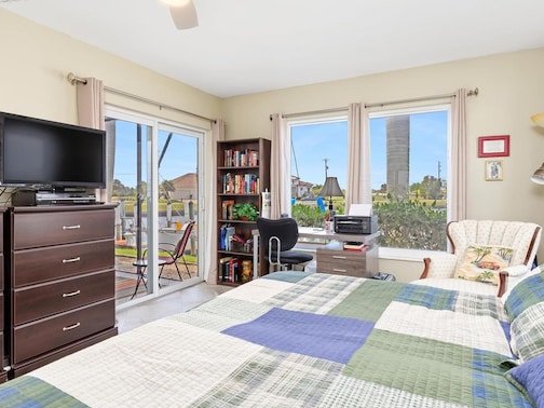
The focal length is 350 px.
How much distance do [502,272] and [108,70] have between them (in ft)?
12.7

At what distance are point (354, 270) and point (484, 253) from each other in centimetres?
117

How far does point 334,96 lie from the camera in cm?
439

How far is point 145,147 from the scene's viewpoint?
4062mm

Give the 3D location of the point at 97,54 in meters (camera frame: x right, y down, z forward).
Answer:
(-1.70, -1.46, 3.36)

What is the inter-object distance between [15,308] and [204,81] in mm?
3180

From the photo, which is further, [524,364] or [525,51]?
[525,51]

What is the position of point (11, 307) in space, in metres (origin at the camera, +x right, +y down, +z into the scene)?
(-1.69, 0.67, 2.28)

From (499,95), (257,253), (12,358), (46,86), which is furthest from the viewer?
(257,253)

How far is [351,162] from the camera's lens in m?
4.18

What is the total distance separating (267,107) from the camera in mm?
4854

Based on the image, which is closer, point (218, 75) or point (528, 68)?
point (528, 68)

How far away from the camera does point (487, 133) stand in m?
3.63

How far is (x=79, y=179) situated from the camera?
2.91 meters

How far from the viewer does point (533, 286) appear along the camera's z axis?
1516mm

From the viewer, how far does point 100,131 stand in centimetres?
300

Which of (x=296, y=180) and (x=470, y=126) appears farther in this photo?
(x=296, y=180)

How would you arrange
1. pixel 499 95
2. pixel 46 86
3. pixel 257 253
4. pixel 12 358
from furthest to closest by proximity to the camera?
1. pixel 257 253
2. pixel 499 95
3. pixel 46 86
4. pixel 12 358

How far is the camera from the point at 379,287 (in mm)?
2070

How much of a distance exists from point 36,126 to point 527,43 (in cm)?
435

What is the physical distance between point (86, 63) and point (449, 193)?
394 cm

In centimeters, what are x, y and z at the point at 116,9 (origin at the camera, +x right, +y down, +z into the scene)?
(-120, -150, 264)

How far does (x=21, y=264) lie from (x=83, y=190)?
2.87ft
